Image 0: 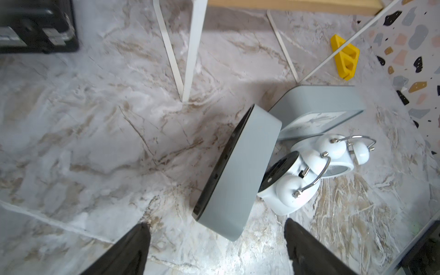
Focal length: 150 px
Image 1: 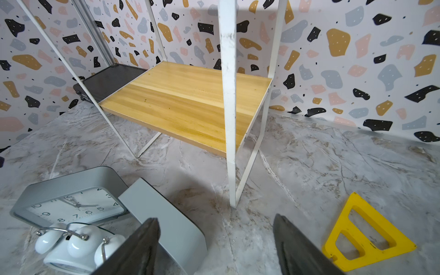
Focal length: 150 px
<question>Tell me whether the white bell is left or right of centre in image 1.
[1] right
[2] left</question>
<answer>[2]</answer>
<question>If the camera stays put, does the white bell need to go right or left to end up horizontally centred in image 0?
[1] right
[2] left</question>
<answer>[2]</answer>
